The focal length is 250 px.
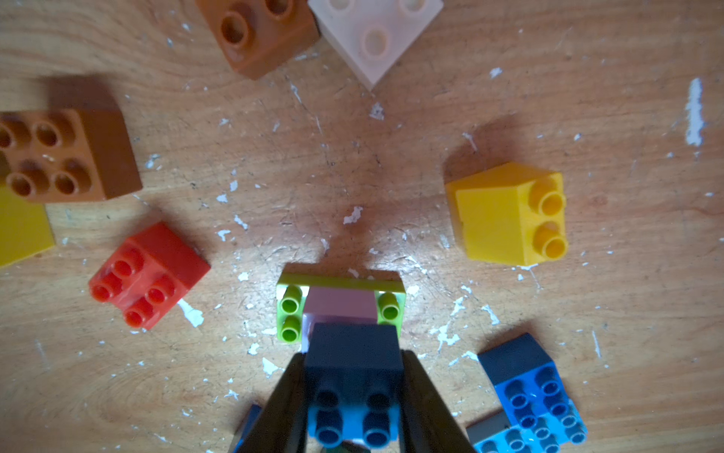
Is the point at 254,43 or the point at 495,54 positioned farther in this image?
the point at 495,54

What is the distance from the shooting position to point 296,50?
95 mm

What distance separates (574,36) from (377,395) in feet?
0.474

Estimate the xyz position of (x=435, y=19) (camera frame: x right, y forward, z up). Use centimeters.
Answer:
(2.9, 9.8, 7.6)

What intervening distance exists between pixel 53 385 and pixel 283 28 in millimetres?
231

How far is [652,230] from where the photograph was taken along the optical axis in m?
0.132

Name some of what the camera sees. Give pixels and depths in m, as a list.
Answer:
- red brick (148, 275): 0.107 m
- blue brick (354, 415): 0.078 m
- lilac brick (338, 303): 0.112 m
- yellow brick (509, 215): 0.098 m
- lime plate (289, 314): 0.126 m

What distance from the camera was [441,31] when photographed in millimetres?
100

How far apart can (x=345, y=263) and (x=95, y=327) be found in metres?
0.144

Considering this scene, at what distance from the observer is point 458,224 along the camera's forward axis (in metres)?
0.116

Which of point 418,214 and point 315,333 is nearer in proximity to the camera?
point 315,333

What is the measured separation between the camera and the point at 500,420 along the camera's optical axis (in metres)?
0.165

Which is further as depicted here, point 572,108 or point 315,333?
point 572,108

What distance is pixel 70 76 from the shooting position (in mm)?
98

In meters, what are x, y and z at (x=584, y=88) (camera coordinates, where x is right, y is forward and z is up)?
(0.094, 0.109, 0.054)

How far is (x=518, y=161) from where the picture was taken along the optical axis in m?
0.118

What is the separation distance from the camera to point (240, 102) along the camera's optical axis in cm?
10.5

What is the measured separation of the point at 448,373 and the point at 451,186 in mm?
108
